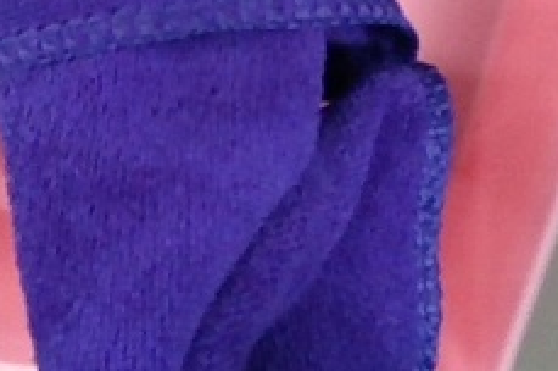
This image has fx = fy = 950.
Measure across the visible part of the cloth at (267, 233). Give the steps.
True span ≈ 7.6 cm
Edge pixels: (24, 297), (447, 187)
Span in the image = sqrt((447 - 24)^2 + (297 - 187)^2) = 437 px
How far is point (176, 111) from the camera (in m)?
0.15
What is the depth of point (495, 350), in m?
0.37
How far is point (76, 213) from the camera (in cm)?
15.0
